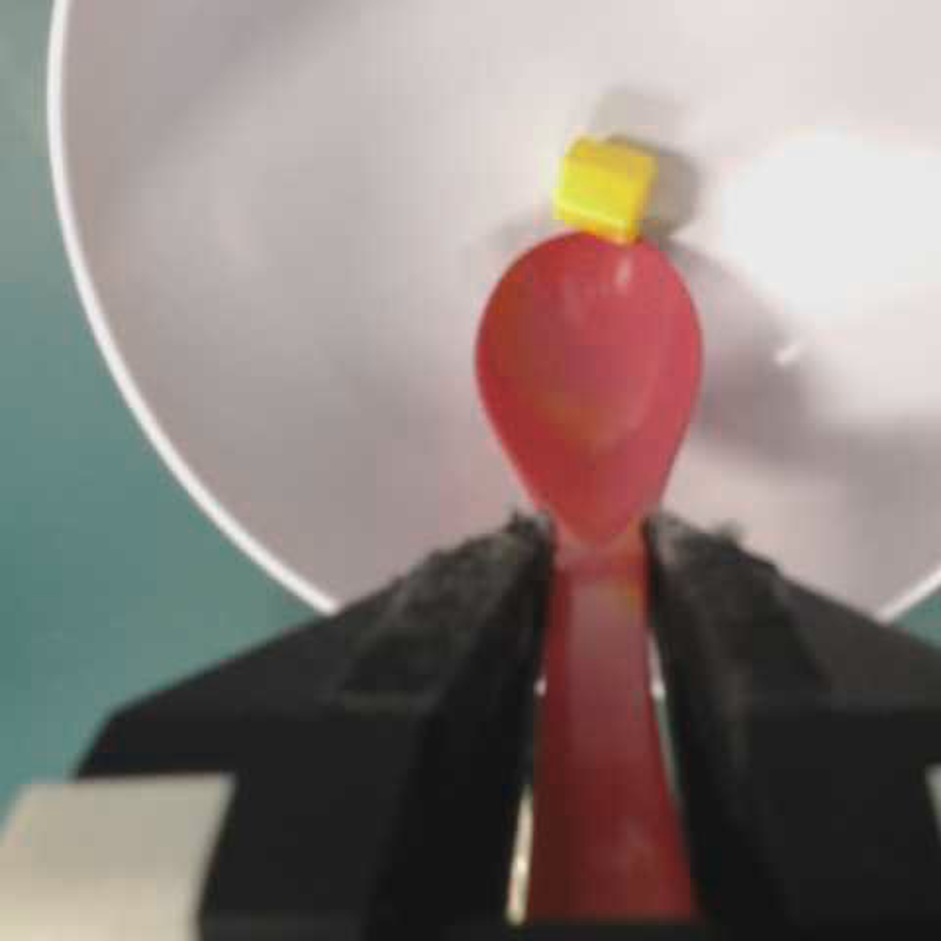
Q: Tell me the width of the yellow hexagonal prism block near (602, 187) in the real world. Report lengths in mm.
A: ~16mm
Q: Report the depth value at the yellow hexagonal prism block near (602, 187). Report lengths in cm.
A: ~21.3cm
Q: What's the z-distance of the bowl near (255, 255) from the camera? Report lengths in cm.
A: ~21.4cm
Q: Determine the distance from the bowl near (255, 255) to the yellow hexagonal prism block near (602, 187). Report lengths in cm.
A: ~5.9cm
